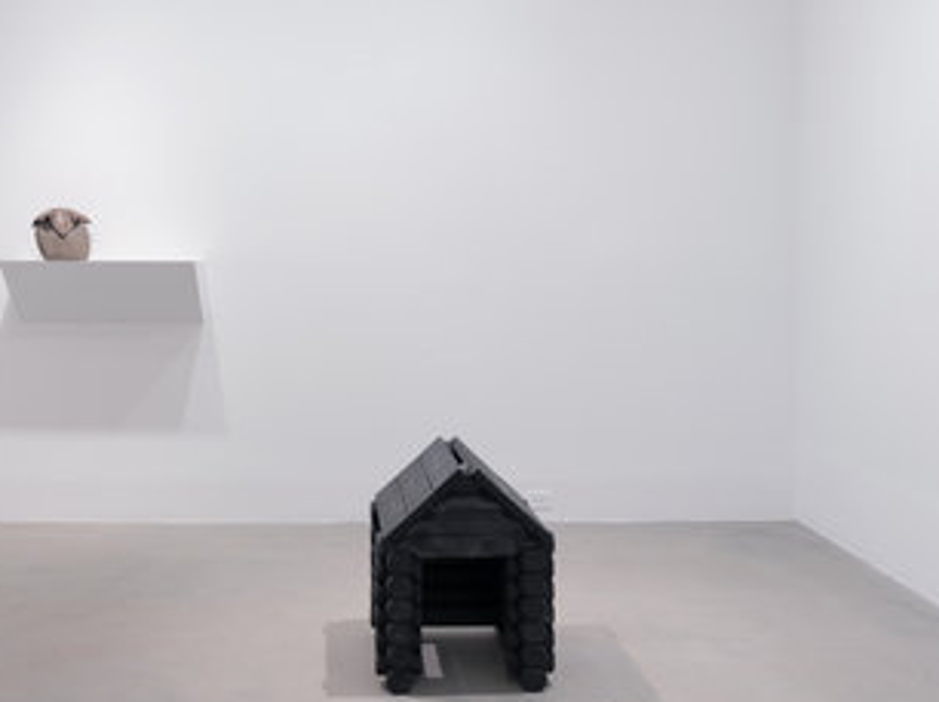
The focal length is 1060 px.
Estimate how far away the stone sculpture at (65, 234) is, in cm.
486.7
